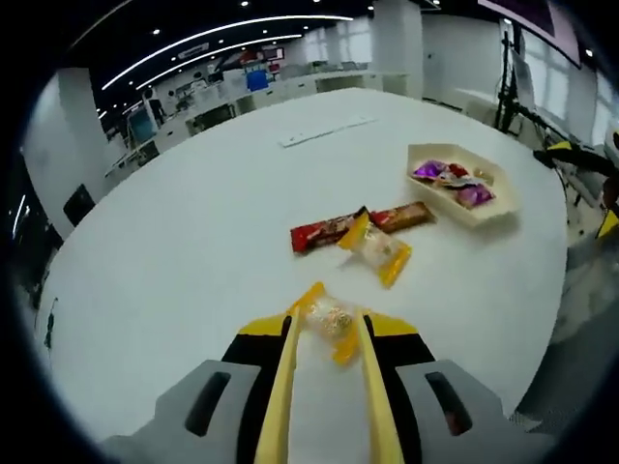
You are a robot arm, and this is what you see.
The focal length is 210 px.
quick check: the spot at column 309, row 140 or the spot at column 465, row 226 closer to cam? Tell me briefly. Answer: Closer: the spot at column 465, row 226
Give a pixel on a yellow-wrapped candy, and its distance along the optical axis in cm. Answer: column 329, row 319, 14.9 cm
